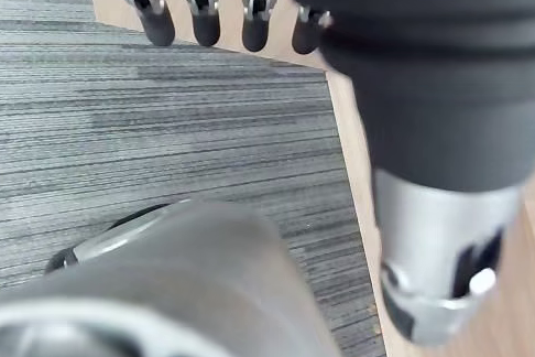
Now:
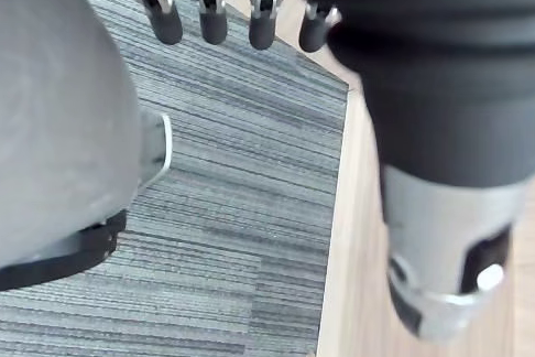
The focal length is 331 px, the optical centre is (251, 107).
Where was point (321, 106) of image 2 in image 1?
[307, 95]
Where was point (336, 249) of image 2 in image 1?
[362, 214]
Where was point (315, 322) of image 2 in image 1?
[366, 279]
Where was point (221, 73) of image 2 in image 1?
[210, 103]
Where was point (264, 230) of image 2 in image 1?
[298, 224]
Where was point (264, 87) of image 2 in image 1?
[252, 100]
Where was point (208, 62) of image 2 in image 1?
[195, 98]
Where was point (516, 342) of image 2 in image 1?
[534, 230]
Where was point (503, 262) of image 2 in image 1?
on the gripper
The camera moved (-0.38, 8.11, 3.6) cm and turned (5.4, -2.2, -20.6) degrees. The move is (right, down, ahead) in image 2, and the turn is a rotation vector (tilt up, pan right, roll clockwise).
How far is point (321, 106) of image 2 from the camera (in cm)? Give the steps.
Match in image 1: (307, 95)
Lens distortion: small
With the camera's turn undone = (307, 95) rotated by (-5.4, 2.2, 20.6) degrees = (315, 149)
Shift in y = 149 - 106 = 43 px
Pixels from centre = 149 - 107 = 42 px
Depth = (focal length * move down - pixels from centre * move ahead) / shift = (331 * 8.11 - 42 * 3.6) / 43 = (2684.41 - 151.2) / 43 = 2533.21 / 43 = 58.9 cm
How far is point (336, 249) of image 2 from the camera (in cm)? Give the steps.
Match in image 1: (362, 214)
Lens distortion: small
With the camera's turn undone = (362, 214) rotated by (-5.4, 2.2, 20.6) degrees = (328, 287)
Shift in y = 287 - 249 = 38 px
Pixels from centre = 287 - 107 = 180 px
Depth = (focal length * move down - pixels from centre * move ahead) / shift = (331 * 8.11 - 180 * 3.6) / 38 = (2684.41 - 648) / 38 = 2036.41 / 38 = 53.6 cm
